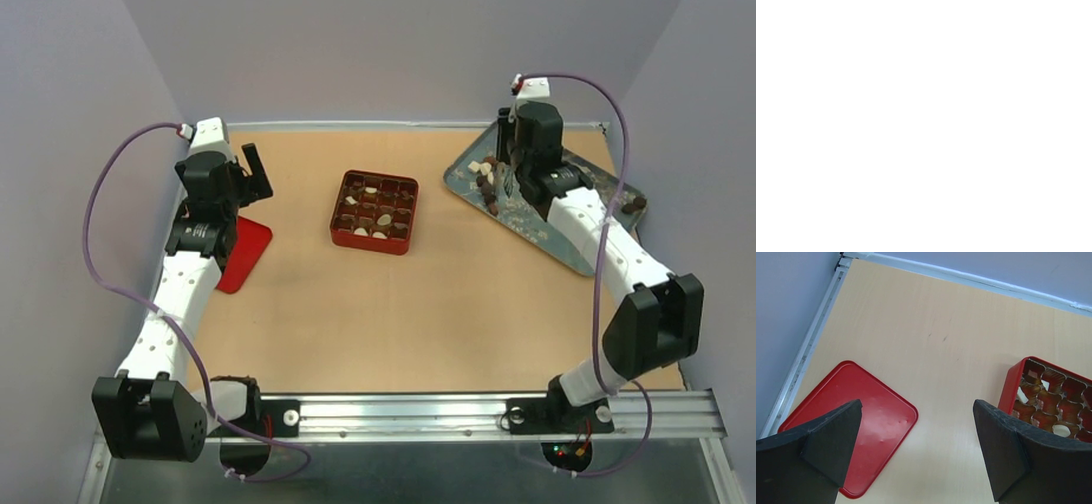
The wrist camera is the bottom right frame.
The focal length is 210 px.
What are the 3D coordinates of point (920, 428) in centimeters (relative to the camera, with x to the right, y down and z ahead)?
(-0.9, 8.9, 38.3)

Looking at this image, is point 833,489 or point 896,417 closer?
point 833,489

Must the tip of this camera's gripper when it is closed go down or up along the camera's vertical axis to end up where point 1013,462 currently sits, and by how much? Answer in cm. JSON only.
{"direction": "down", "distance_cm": 1.8}

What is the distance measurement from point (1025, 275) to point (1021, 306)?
0.073 m

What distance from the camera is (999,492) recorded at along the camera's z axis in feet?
0.338

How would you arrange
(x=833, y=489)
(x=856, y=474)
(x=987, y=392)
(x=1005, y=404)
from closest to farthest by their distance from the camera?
(x=833, y=489) → (x=856, y=474) → (x=1005, y=404) → (x=987, y=392)

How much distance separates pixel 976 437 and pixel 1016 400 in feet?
0.341

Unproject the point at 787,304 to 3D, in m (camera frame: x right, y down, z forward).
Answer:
(-0.261, -0.144, 0.385)

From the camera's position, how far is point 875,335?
1.414ft

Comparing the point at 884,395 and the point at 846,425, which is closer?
the point at 846,425

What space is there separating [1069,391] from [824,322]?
532mm

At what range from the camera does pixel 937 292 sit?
1.576 ft

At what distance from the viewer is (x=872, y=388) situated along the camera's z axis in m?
0.396

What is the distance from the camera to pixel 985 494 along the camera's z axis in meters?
0.361

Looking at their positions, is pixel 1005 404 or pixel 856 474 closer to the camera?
pixel 856 474

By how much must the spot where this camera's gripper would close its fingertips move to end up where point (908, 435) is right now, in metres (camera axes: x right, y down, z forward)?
(-0.026, 0.083, 0.228)

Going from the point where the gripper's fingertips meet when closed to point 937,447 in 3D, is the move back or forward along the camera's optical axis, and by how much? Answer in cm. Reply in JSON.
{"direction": "forward", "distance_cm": 22.6}

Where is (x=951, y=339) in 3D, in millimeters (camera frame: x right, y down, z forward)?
(55, -89, 446)

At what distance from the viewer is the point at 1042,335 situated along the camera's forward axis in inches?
18.76

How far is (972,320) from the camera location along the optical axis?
46.7cm

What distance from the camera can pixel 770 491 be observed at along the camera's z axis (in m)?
0.066

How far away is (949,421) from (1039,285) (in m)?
0.409

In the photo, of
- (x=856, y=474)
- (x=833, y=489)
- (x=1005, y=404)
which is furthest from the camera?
(x=1005, y=404)

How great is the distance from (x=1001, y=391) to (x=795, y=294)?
45.4 cm

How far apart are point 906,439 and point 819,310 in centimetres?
34.5

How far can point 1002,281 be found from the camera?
0.514m

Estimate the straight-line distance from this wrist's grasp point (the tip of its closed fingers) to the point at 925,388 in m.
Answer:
0.258
